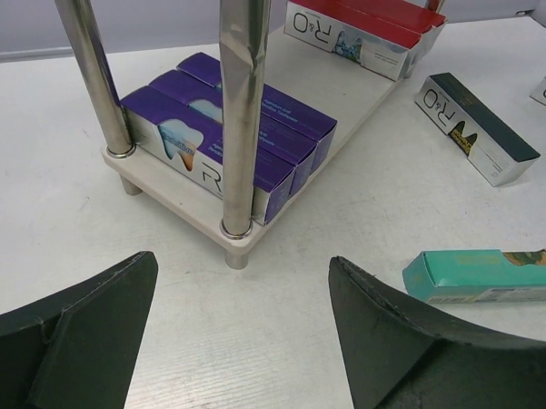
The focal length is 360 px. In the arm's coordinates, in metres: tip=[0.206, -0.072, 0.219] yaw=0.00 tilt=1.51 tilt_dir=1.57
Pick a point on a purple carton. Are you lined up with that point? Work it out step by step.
Purple carton: pixel (282, 108)
Going straight down, the gripper lands at: (234, 376)
Error right in the image: about 0.037 m
Error up in the image: about 0.228 m
Image right, in the arm's axes = (cos(yaw), sin(yaw)) = (cos(0.00), sin(0.00)) = (1.000, 0.000)
Image up, in the arm's axes = (-sin(yaw), cos(yaw)) = (0.000, 1.000)
Move = error right * image right + error up * image up = 0.037 * (1.000, 0.000) + 0.228 * (0.000, 1.000) = (0.037, 0.228) m
Target = tip + move = (0.206, -0.072) + (0.037, 0.228) = (0.243, 0.156) m
Distance to move = sqrt(0.037^2 + 0.228^2) = 0.231 m
Lined up (within 0.02 m)? 0.231 >= 0.02, so no
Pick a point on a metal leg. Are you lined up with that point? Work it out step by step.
Metal leg: pixel (94, 65)
Going straight down, the gripper lands at: (234, 376)
Error right in the image: about -0.125 m
Error up in the image: about 0.195 m
Image right, in the arm's axes = (cos(yaw), sin(yaw)) = (cos(0.00), sin(0.00)) = (1.000, 0.000)
Image up, in the arm's axes = (-sin(yaw), cos(yaw)) = (0.000, 1.000)
Move = error right * image right + error up * image up = -0.125 * (1.000, 0.000) + 0.195 * (0.000, 1.000) = (-0.125, 0.195) m
Target = tip + move = (0.206, -0.072) + (-0.125, 0.195) = (0.081, 0.123) m
Distance to move = sqrt((-0.125)^2 + 0.195^2) = 0.232 m
Lined up (within 0.02 m)? 0.232 >= 0.02, so no
